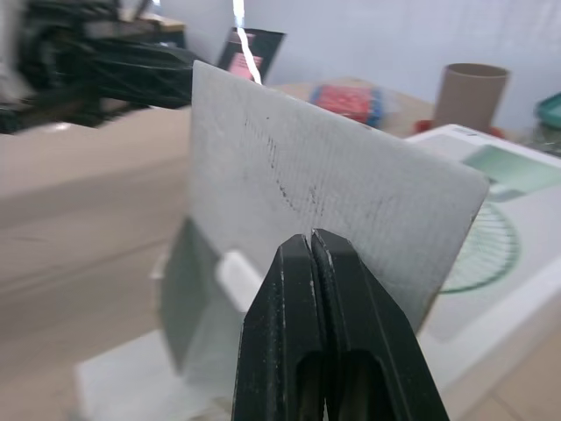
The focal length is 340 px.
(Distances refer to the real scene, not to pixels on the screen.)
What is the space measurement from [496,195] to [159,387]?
22.3 centimetres

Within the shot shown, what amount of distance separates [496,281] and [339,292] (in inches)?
4.33

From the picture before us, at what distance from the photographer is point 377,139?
8.6 cm

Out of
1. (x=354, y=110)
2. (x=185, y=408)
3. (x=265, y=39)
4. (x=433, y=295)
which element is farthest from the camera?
(x=265, y=39)

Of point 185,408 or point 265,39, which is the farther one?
point 265,39

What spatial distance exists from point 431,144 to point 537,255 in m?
0.12

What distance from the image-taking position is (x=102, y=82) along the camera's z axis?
6.19 inches

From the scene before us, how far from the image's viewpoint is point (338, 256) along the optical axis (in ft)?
0.27

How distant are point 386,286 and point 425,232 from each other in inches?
0.74

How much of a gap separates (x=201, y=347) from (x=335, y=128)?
0.15 meters

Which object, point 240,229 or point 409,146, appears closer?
point 409,146

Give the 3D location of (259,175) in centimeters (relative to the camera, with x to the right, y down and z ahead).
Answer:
(-0.7, -1.5, 12.6)

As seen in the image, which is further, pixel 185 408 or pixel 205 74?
pixel 185 408

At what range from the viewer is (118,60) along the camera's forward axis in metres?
0.15

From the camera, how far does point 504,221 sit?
17.7cm

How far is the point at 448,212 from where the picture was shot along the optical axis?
0.240ft

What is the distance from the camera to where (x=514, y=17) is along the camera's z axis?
0.59 m

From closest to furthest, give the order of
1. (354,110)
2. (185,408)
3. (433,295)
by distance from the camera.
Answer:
(433,295), (185,408), (354,110)

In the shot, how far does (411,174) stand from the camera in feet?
0.26

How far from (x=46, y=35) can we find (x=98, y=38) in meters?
0.02

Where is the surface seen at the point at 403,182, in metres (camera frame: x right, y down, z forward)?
(0.029, -0.008, 0.080)

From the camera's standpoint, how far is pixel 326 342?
6.4 cm

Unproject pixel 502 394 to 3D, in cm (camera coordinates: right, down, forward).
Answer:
(13.2, 10.4, 19.8)
